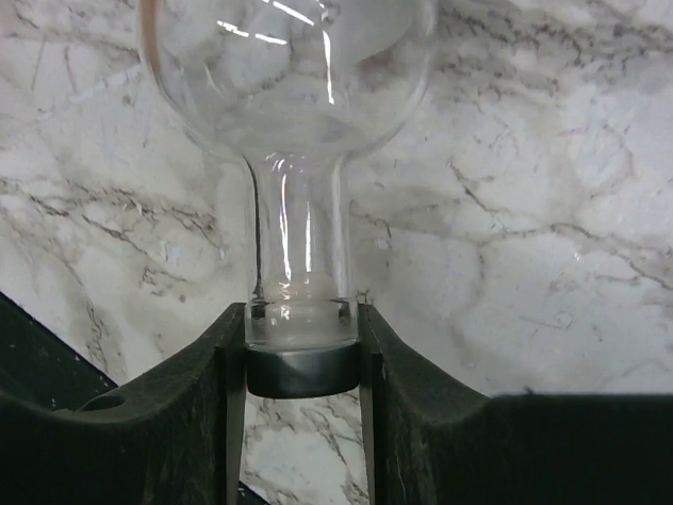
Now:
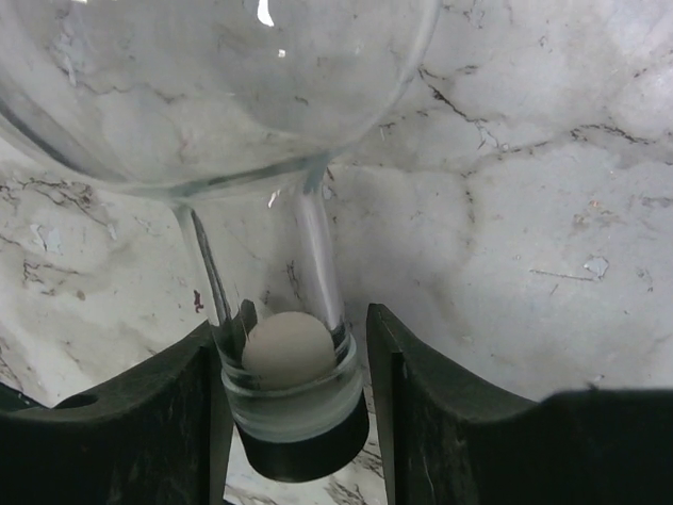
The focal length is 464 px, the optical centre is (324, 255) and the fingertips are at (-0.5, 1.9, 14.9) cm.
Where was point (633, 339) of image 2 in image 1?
[588, 376]
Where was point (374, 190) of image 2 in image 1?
[418, 247]
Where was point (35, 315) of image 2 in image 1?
[140, 310]
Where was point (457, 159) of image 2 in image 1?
[476, 233]
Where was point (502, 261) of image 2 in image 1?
[500, 308]
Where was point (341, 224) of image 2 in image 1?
[391, 268]
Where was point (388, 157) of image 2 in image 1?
[430, 226]
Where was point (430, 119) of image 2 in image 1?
[461, 206]
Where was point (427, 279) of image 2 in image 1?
[446, 315]
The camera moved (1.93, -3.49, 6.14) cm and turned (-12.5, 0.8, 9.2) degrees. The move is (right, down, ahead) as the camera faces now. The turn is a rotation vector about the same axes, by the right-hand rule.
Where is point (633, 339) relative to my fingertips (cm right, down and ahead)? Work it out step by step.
Same point in image 1: (588, 376)
Lens distortion: small
Corrected for the turn = (588, 376) rotated by (12.5, -0.8, -9.2) degrees = (581, 231)
Disparity in y = 231 - 339 = -108 px
Pixels from centre = 231 - 255 = -24 px
Depth = (focal length * move down - pixels from centre * move ahead) / disparity = (464 * (-3.49) - (-24) * 6.14) / (-108) = (-1619.36 - (-147.36)) / (-108) = -1472 / (-108) = 13.6 cm
Right of the camera = (x - centre x) * depth / focal length = (633 - 324) * 13.6 / 464 = 9.1 cm
Down from the camera = (y - centre y) * depth / focal length = (339 - 255) * 13.6 / 464 = 2.5 cm
Offset = (right, down, depth) - fingertips = (9.1, 2.5, 13.6) - (-0.5, 1.9, 14.9) = (9.6, 0.6, -1.3) cm
Would closing now pinch that exact spot? no
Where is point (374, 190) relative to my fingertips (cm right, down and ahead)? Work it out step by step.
Same point in image 1: (418, 247)
Lens distortion: small
Corrected for the turn = (418, 247) rotated by (12.5, -0.8, -9.2) degrees = (403, 129)
Disparity in y = 129 - 190 = -61 px
Pixels from centre = 129 - 255 = -126 px
Depth = (focal length * move down - pixels from centre * move ahead) / disparity = (464 * (-3.49) - (-126) * 6.14) / (-61) = (-1619.36 - (-773.64)) / (-61) = -845.72 / (-61) = 13.9 cm
Right of the camera = (x - centre x) * depth / focal length = (374 - 324) * 13.9 / 464 = 1.5 cm
Down from the camera = (y - centre y) * depth / focal length = (190 - 255) * 13.9 / 464 = -1.9 cm
Offset = (right, down, depth) - fingertips = (1.5, -1.9, 13.9) - (-0.5, 1.9, 14.9) = (2.0, -3.8, -1.0) cm
Would closing now pinch that exact spot? no
